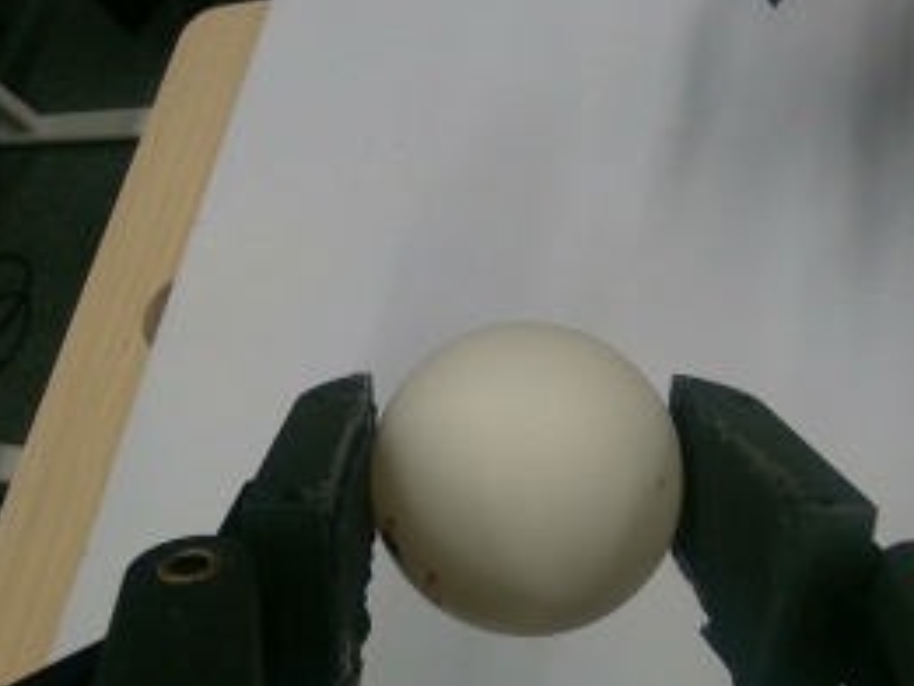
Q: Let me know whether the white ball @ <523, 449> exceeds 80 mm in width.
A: No
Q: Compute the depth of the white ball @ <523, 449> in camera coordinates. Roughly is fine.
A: 3 in
